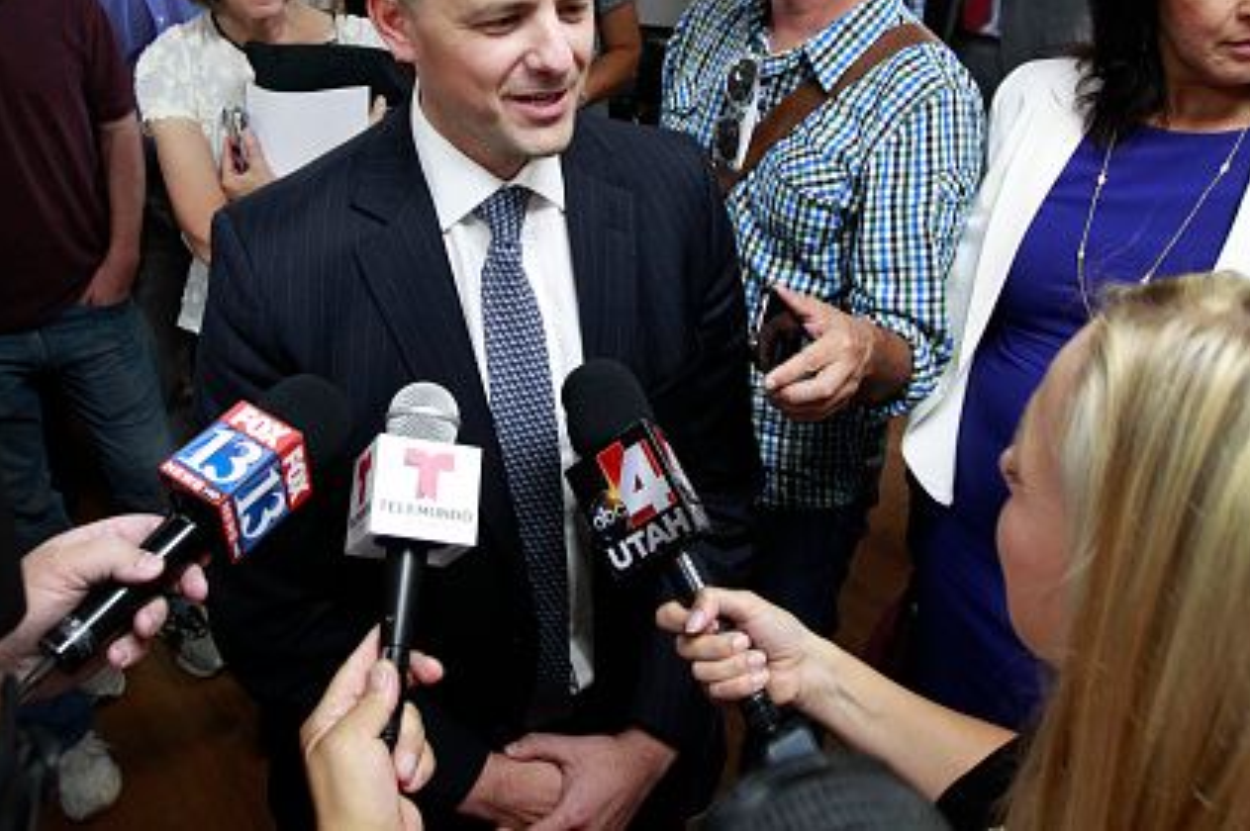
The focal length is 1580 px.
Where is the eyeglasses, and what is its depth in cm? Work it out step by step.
Location: (734, 111)
Edge pixels: (722, 161), (746, 57)
Size in pixels = √((746 - 722)² + (161 - 57)²) = 107 px
Actual size ≈ 10.6 cm
Distance from the camera = focal length · actual size / size in pixels = 1580 · 10.6 / 107 = 156.5 cm
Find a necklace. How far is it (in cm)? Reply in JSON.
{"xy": [1171, 235], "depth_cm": 131.3}
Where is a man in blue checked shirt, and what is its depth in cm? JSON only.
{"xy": [829, 158], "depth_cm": 142.9}
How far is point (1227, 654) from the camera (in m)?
0.811
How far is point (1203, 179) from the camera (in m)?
1.321
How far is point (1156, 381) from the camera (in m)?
0.846
